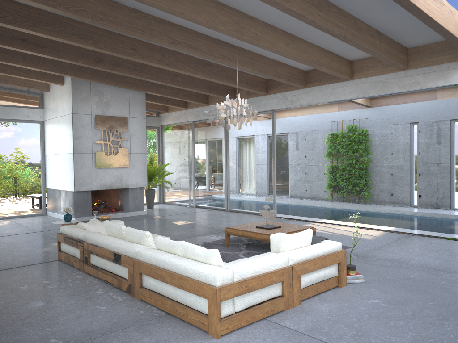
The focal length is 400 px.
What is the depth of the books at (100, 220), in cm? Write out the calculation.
Endpoints: (89, 221), (109, 220)
Actual size ≈ 36.1 cm
Apparent size = sqrt((109 - 89)^2 + (221 - 220)^2) = 20 px
Depth = focal length * actual size / apparent size = 400 * 36.1 / 20 = 722.0 cm
